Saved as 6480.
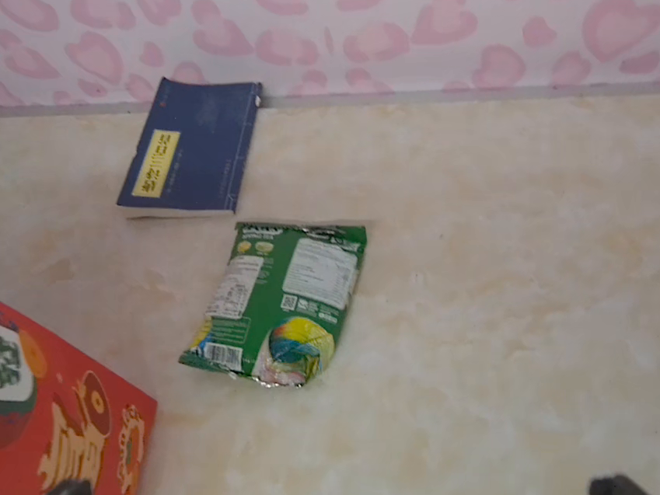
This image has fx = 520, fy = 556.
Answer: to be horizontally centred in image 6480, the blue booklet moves right.
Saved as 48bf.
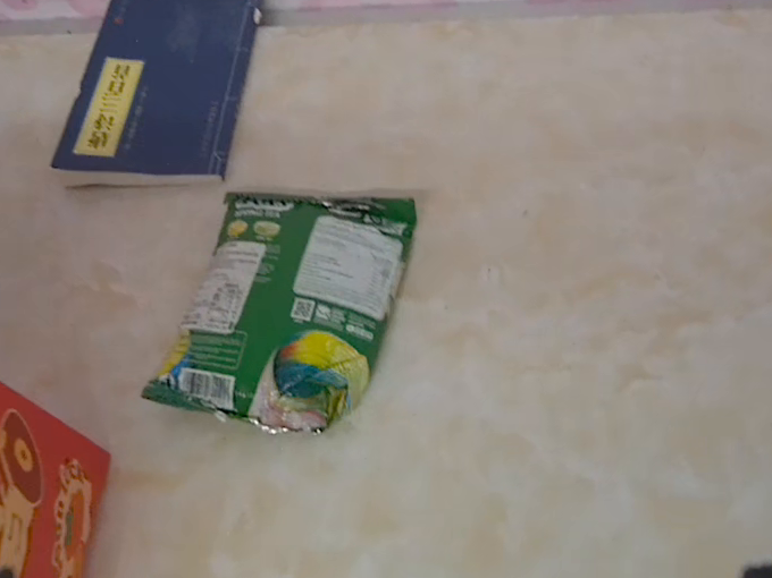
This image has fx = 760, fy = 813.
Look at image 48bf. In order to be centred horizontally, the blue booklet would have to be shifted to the right.
